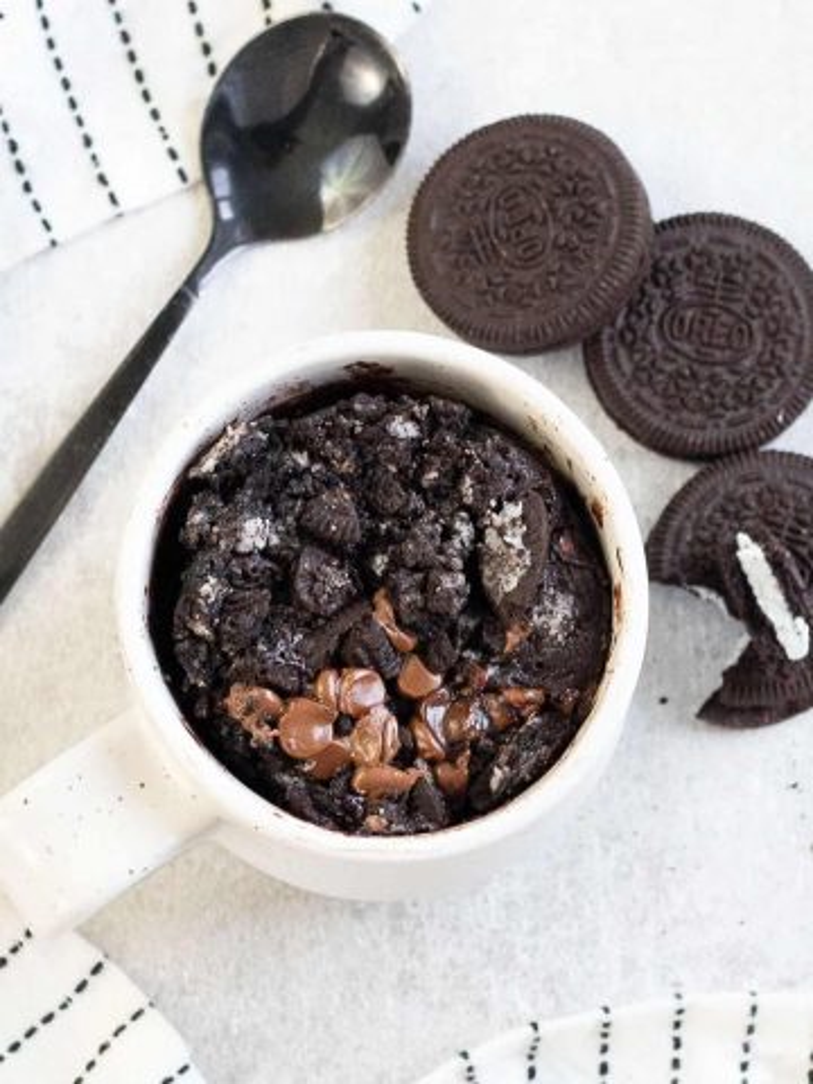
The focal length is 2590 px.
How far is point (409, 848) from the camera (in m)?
0.405
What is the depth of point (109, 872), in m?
0.413
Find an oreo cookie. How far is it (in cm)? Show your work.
Position in the image: (529, 233)
Endpoints: (427, 301), (631, 168)
Size in the image = sqrt((631 - 427)**2 + (301 - 168)**2) = 244 px
Physical size ~ 4.7 cm
Distance = focal length * physical size / size in the image = 2590 * 4.7 / 244 = 49.9 cm
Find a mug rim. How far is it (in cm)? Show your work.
Position in the image: (608, 531)
Endpoints: (125, 531), (640, 662)
Size in the image = sqrt((640 - 125)**2 + (662 - 531)**2) = 531 px
Physical size ~ 8.5 cm
Distance = focal length * physical size / size in the image = 2590 * 8.5 / 531 = 41.5 cm
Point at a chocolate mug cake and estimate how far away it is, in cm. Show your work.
Position in the image: (382, 608)
Endpoints: (179, 491), (577, 726)
Size in the image = sqrt((577 - 179)**2 + (726 - 491)**2) = 462 px
Physical size ~ 7.4 cm
Distance = focal length * physical size / size in the image = 2590 * 7.4 / 462 = 41.5 cm
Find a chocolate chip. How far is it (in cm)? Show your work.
Position in the image: (432, 726)
Endpoints: (427, 759), (436, 689)
Size in the image = sqrt((436 - 427)**2 + (759 - 689)**2) = 71 px
Physical size ~ 1.1 cm
Distance = focal length * physical size / size in the image = 2590 * 1.1 / 71 = 40.1 cm
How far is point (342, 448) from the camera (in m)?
0.424
